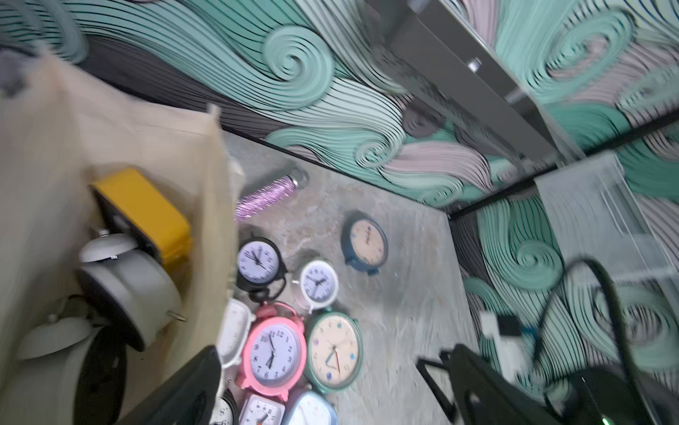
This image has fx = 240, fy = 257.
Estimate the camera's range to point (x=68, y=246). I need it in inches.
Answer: Roughly 10.4 inches.
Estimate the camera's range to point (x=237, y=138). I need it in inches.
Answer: Roughly 20.9 inches.
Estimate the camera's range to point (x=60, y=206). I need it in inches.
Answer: Roughly 9.4 inches.
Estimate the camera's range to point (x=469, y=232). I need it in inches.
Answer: Roughly 34.3 inches.
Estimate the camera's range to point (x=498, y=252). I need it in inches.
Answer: Roughly 30.7 inches.
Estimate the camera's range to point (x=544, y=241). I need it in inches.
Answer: Roughly 27.1 inches.
